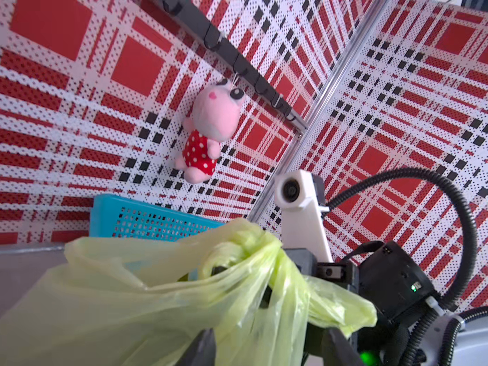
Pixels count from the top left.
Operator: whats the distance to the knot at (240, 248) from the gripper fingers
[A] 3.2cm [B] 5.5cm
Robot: [B] 5.5cm
